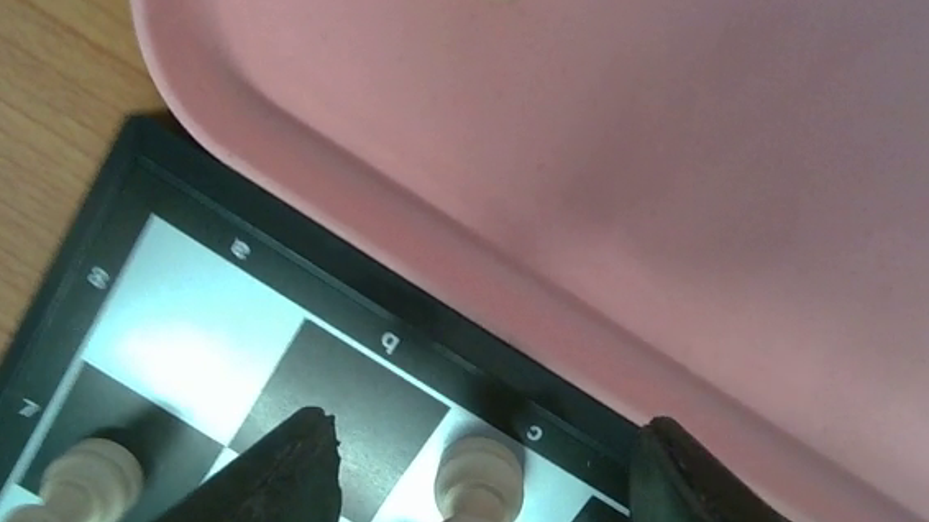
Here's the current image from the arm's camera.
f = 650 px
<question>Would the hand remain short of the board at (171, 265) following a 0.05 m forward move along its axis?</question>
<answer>no</answer>
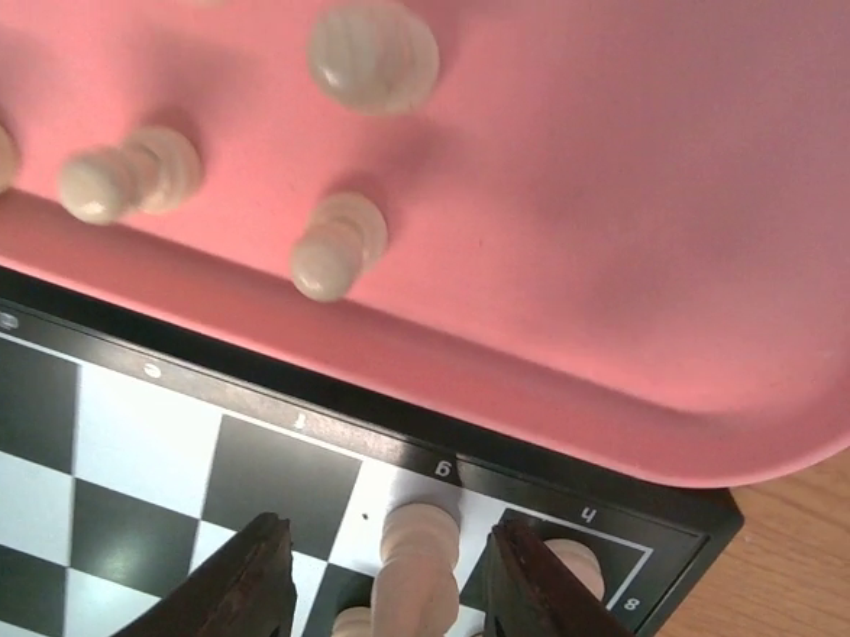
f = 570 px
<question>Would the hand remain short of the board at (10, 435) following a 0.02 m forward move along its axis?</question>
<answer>yes</answer>
